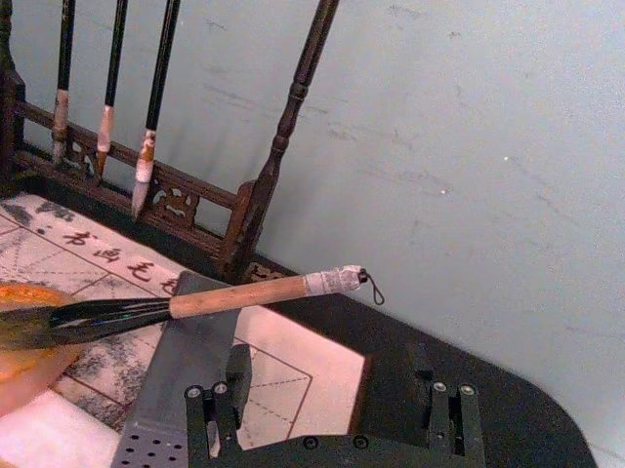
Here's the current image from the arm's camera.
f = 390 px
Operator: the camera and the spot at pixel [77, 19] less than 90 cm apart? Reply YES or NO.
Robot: YES
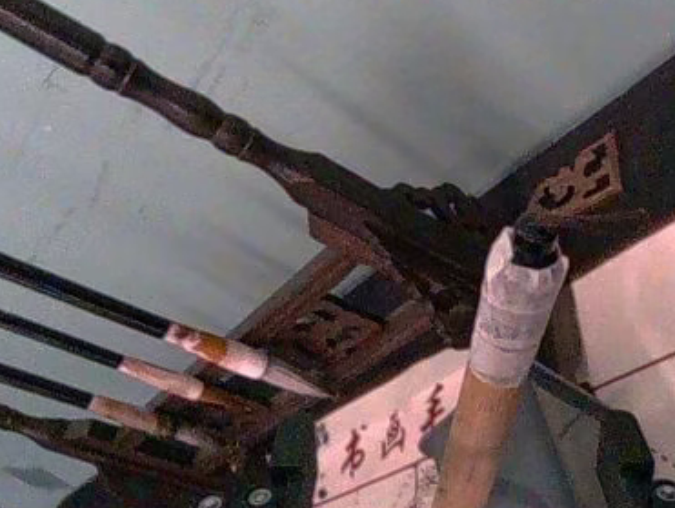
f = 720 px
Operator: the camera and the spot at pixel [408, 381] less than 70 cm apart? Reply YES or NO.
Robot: YES
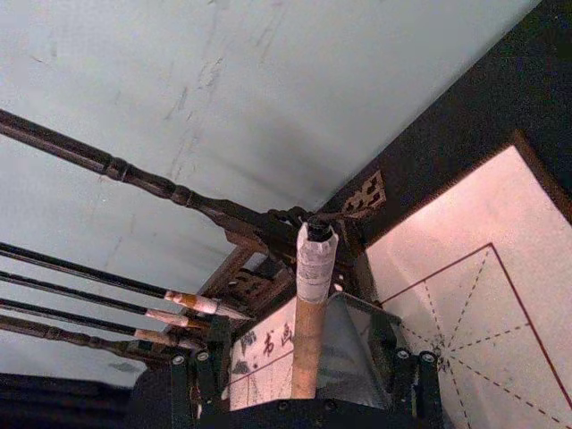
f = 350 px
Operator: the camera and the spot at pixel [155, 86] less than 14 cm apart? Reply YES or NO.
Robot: NO
